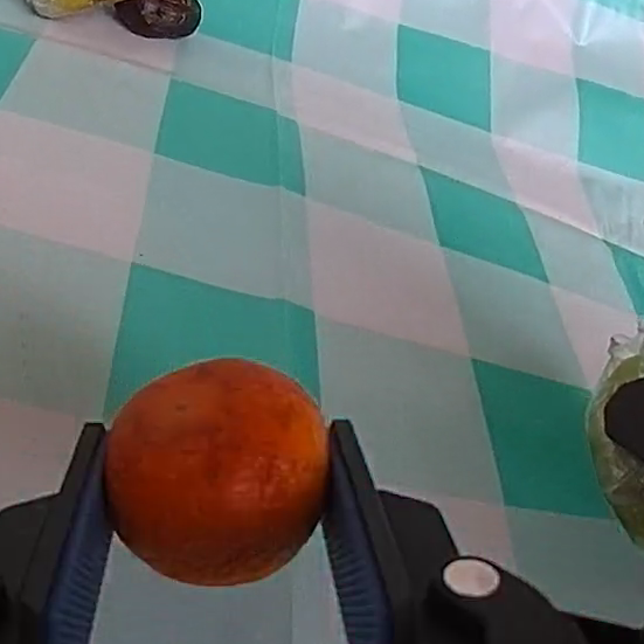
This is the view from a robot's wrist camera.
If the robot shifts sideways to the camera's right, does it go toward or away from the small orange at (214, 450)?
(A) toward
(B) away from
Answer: (B)
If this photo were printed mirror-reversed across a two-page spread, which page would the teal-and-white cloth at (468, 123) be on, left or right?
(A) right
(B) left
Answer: (B)
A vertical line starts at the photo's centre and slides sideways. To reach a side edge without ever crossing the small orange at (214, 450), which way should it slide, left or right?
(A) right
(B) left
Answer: (A)
